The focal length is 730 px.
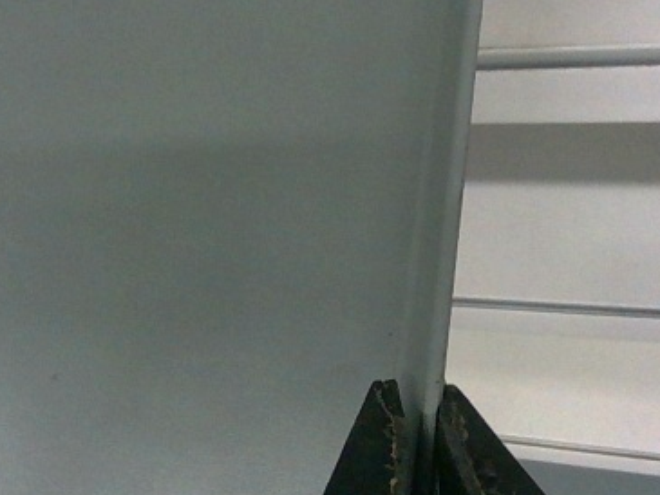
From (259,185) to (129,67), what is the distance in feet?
0.142

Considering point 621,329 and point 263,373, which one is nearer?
point 263,373

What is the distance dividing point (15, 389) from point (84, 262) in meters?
0.026

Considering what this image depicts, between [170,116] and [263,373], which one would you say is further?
[170,116]

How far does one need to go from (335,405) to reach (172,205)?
0.163 feet

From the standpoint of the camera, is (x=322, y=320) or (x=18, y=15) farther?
(x=18, y=15)

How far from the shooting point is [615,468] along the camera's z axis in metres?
0.750

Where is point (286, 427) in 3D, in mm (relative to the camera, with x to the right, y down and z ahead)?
(-7, 28, 111)

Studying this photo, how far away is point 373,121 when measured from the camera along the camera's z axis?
124 millimetres

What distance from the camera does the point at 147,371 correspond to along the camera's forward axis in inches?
4.84

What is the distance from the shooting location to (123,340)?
0.127 metres

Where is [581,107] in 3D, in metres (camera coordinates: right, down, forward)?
(0.107, -0.060, 0.307)

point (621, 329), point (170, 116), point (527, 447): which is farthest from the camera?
point (527, 447)

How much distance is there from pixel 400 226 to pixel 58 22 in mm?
95

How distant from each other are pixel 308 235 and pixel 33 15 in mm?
90

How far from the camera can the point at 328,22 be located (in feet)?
0.439

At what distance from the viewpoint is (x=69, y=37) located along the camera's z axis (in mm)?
156

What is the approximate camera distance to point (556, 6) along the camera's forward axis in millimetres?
330

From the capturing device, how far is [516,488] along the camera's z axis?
7.6 cm

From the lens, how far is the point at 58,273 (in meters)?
0.136

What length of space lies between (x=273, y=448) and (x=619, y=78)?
25.6 centimetres

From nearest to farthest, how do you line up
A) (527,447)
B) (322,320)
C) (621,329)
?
1. (322,320)
2. (621,329)
3. (527,447)

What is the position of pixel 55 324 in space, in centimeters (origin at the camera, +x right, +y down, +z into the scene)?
(-5.0, 1.4, 13.2)
